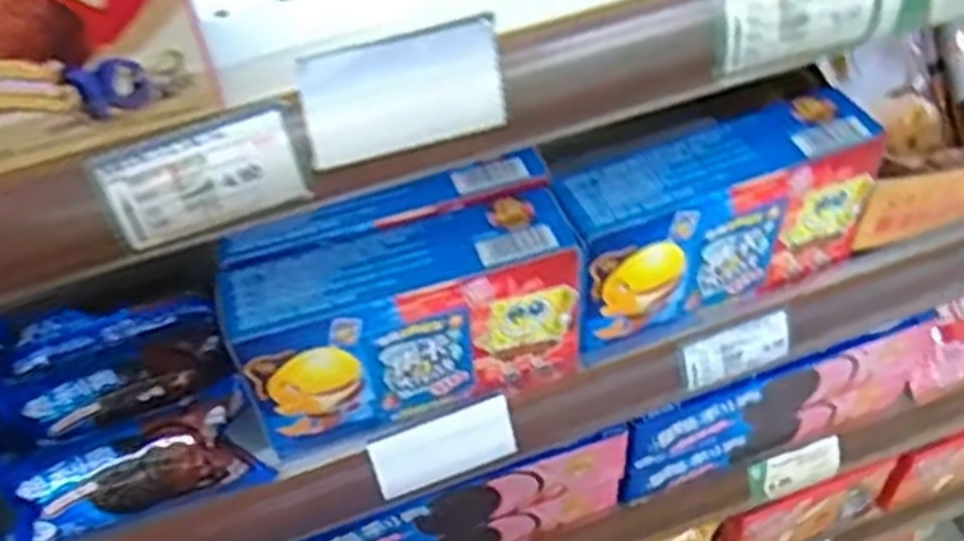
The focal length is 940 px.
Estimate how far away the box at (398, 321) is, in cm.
43.7
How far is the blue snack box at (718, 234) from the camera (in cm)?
45.5
